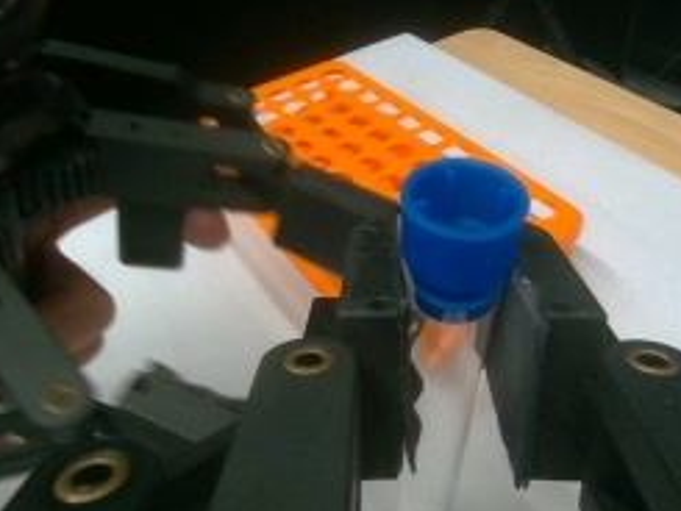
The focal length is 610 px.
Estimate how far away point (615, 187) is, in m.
0.395
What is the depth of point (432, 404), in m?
0.090
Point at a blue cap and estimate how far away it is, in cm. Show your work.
Pixel: (465, 201)
Edge pixels: (436, 314), (474, 161)
Apparent span = √((474 − 436)² + (314 − 161)²) = 158 px
Actual span ≈ 2.0 cm
Distance from the camera = focal length × actual span ÷ apparent span = 610 × 2.0 ÷ 158 = 7.7 cm
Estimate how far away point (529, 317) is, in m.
0.074
